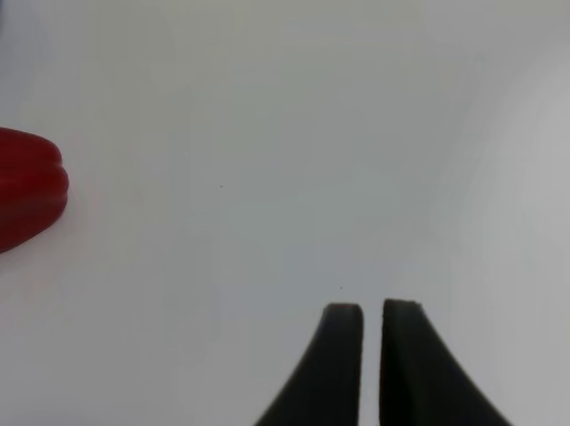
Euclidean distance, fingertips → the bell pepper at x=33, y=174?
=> 38.0cm away.
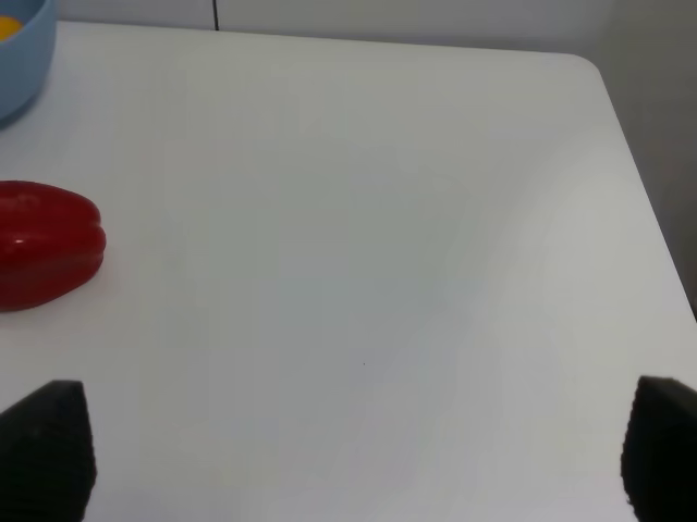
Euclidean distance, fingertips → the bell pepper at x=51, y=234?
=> 36.6cm away.
